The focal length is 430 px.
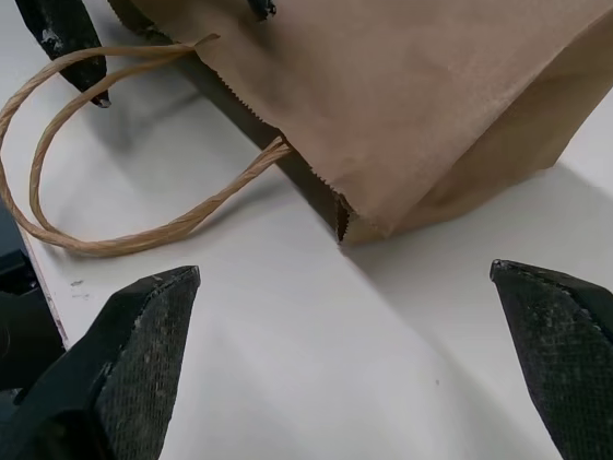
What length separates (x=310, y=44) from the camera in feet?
0.571

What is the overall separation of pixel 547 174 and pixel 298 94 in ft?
0.412

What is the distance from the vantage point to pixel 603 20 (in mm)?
126

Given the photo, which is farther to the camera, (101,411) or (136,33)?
(136,33)

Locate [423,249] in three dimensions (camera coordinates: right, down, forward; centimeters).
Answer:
(4.8, 0.8, 17.6)

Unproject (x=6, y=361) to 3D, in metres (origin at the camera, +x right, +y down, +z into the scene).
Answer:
(-0.247, 0.108, 0.345)

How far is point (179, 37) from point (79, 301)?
13.0cm

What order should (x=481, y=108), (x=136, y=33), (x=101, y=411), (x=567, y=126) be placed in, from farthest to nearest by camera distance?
(x=136, y=33)
(x=567, y=126)
(x=481, y=108)
(x=101, y=411)

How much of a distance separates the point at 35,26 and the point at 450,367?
7.94 inches

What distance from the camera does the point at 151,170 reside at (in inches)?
7.45

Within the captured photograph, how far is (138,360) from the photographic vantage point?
0.068 m

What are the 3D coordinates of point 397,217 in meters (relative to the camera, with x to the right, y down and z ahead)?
(0.028, -0.004, 0.134)

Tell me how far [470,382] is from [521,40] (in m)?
0.111

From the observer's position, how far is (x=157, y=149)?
7.78 inches

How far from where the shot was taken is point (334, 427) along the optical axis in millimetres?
133

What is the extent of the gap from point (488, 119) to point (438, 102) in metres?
0.019

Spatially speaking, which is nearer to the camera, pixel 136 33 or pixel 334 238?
pixel 334 238

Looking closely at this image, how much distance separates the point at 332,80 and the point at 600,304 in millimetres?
122

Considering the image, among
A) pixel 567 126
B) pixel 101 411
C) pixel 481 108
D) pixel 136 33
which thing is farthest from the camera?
pixel 136 33

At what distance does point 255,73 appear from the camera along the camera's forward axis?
18.5 centimetres

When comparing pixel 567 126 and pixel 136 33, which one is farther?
pixel 136 33

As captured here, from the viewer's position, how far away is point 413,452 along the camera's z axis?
131mm

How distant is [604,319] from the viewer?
68 mm
